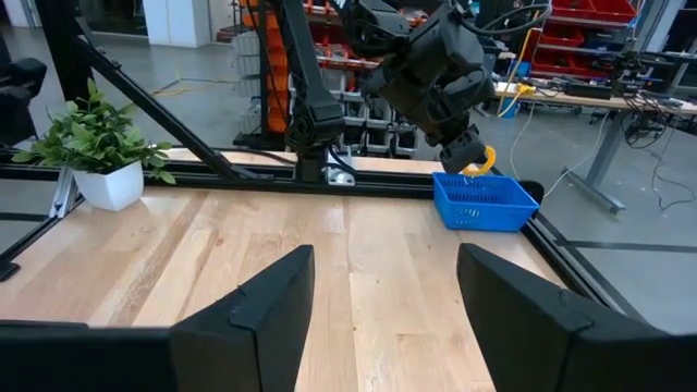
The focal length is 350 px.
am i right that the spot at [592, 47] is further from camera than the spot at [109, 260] yes
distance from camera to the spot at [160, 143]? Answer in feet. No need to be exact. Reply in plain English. Seen from the camera, the spot at [160, 143] lies at a depth of 2 feet.
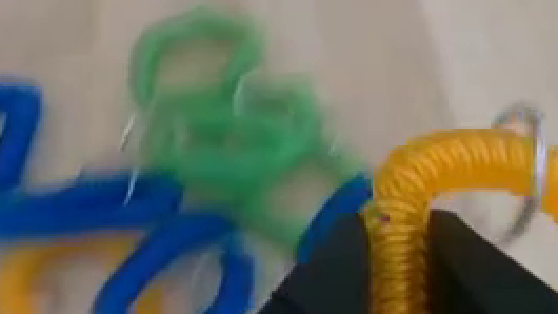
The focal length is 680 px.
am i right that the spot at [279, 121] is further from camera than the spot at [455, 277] yes
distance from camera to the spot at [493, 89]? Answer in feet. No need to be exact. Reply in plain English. Seen from the camera, the spot at [493, 89] lies at a depth of 1 foot.
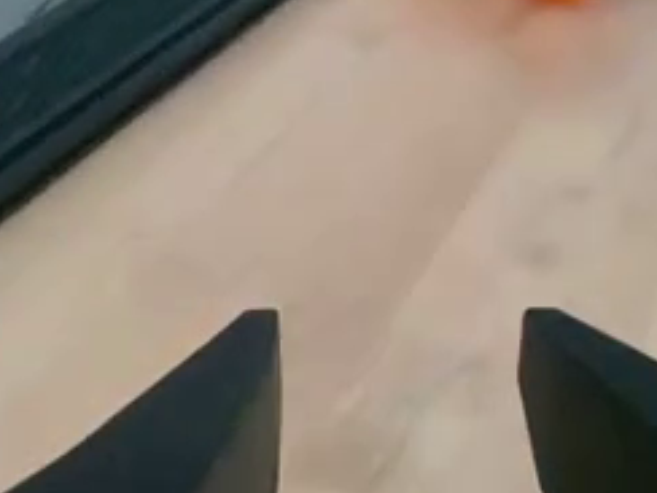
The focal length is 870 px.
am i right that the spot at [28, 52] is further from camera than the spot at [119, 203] yes
